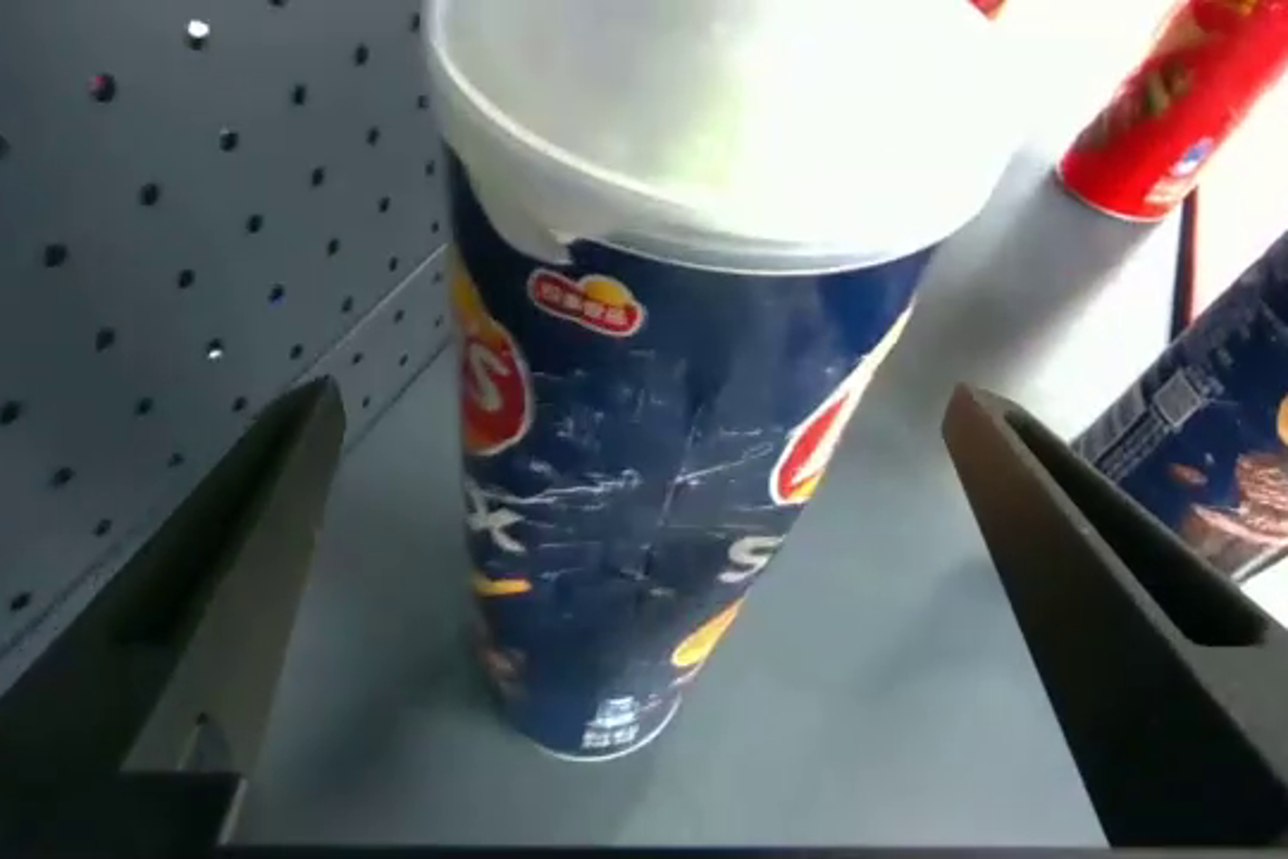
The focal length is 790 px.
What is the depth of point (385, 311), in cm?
28.7
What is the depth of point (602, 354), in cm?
9.7
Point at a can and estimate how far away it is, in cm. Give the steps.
Pixel: (1229, 44)
Endpoints: (1150, 53), (1237, 123)
Size in pixels = sqrt((1237 - 1150)**2 + (123 - 53)**2) = 112 px
True size ~ 5.5 cm
Depth = focal length * true size / size in pixels = 790 * 5.5 / 112 = 38.8 cm
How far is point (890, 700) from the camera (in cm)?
25.4
